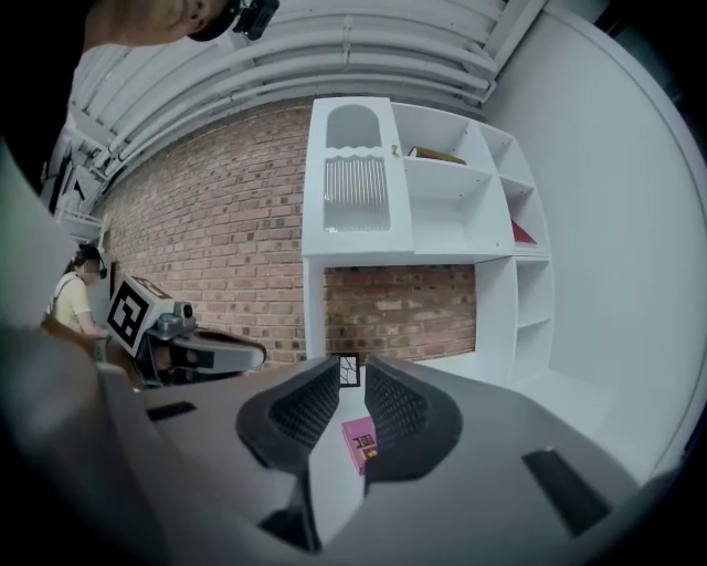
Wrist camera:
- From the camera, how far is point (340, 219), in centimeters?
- I'd say 44.3 cm.
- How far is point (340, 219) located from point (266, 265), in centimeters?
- I get 49.9 cm.
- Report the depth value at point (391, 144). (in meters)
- 0.448 m or so.
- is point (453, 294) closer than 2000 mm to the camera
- yes
